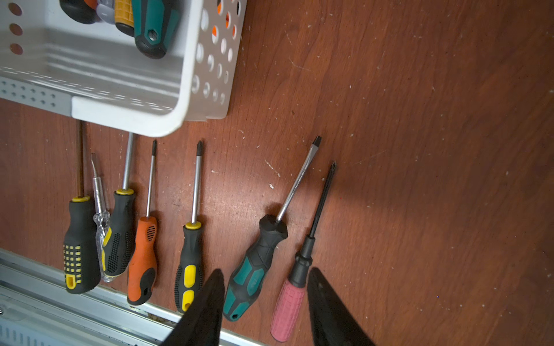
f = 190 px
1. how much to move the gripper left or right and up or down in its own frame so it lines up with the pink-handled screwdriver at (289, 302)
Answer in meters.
right: 0.022, down: 0.090
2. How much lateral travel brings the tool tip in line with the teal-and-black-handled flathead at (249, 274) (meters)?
left: 0.013
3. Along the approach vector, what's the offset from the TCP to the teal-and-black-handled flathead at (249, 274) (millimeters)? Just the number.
50
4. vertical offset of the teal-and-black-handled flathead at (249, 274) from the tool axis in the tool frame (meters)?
down: 0.064
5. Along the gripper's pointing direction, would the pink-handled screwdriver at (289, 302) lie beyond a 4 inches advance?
no
